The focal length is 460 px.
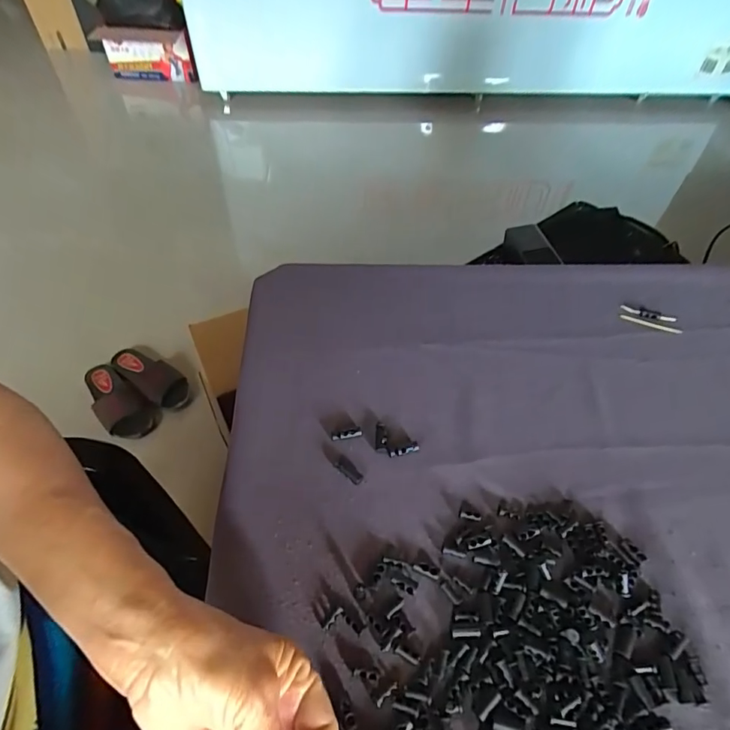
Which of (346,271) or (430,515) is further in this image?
(346,271)

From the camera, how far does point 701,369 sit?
445 millimetres

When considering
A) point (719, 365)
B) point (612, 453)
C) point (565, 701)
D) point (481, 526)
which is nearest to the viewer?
point (565, 701)

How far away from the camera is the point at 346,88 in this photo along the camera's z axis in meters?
2.103

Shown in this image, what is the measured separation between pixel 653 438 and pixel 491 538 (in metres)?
0.177

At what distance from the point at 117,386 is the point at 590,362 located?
97.5 centimetres

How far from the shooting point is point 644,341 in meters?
0.473

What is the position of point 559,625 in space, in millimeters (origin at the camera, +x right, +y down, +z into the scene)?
(124, 166, 296)

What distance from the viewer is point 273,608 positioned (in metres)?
0.300

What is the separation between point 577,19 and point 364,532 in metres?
2.443

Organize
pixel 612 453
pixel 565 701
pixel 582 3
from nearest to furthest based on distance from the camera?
pixel 565 701 < pixel 612 453 < pixel 582 3

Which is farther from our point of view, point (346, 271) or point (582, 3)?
point (582, 3)

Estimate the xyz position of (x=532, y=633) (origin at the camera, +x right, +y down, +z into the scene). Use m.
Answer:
(0.106, 0.169, 0.293)

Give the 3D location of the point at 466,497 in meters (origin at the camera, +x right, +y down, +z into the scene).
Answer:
(0.077, 0.101, 0.353)

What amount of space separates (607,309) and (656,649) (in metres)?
0.322

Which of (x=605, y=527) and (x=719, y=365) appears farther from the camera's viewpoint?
(x=719, y=365)

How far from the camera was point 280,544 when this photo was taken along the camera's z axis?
327 mm

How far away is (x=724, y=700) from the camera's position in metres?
0.278

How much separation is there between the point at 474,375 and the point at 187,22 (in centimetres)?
230.0

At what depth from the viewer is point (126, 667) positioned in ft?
0.730

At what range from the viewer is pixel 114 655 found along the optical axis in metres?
0.225

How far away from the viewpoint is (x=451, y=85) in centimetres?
234.0

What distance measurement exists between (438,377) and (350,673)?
0.791ft
